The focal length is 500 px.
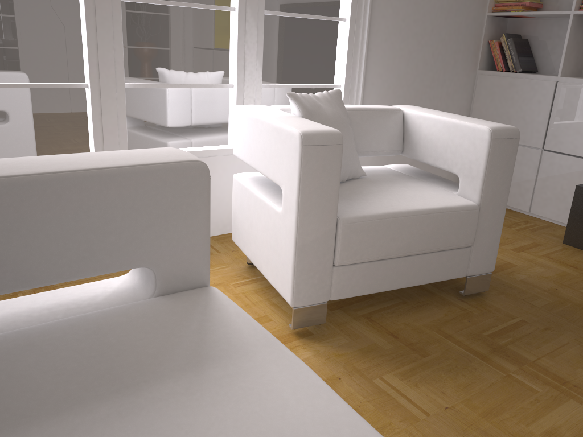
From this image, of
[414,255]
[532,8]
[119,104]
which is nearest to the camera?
[414,255]

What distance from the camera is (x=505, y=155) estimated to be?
2.24m

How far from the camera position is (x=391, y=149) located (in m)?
2.71

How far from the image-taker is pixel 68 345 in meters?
1.03

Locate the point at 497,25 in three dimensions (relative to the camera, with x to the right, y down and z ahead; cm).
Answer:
(162, -144, 399)

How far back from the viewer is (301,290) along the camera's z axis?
200cm

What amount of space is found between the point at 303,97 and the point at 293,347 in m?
1.08

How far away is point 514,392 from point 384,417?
0.52 metres

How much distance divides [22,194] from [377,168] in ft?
6.79

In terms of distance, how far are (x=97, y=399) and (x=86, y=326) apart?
263 mm

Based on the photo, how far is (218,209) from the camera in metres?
3.03

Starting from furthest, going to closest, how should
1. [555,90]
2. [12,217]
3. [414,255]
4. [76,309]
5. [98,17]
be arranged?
1. [555,90]
2. [98,17]
3. [414,255]
4. [76,309]
5. [12,217]

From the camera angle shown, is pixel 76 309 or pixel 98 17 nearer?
pixel 76 309

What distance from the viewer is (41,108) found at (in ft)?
7.82

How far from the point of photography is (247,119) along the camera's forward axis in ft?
7.53

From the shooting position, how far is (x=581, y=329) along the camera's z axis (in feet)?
7.32

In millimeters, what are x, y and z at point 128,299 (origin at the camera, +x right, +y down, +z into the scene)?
(-408, 230, 1268)

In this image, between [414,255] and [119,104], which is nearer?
[414,255]

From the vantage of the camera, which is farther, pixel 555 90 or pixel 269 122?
pixel 555 90

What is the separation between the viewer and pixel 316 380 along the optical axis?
3.18 feet

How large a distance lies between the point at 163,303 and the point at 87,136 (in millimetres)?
1608

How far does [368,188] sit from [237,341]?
4.71 feet

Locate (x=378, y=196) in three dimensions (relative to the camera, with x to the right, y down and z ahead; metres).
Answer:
(0.39, -0.05, 2.26)
